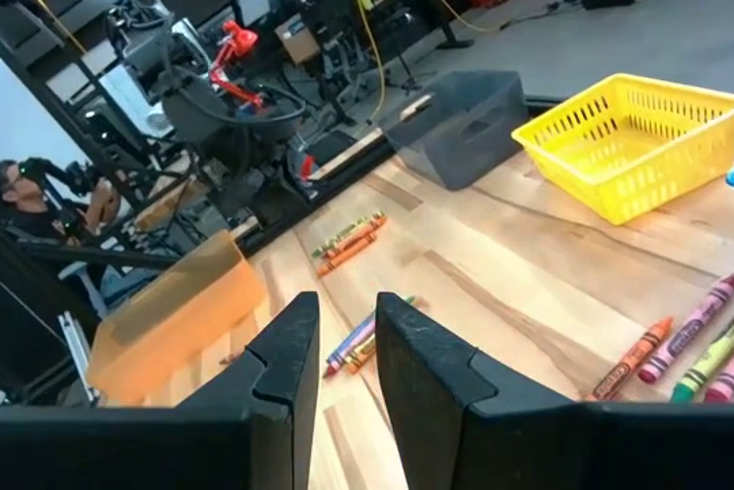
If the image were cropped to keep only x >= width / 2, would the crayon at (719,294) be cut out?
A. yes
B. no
B
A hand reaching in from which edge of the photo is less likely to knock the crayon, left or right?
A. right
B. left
B
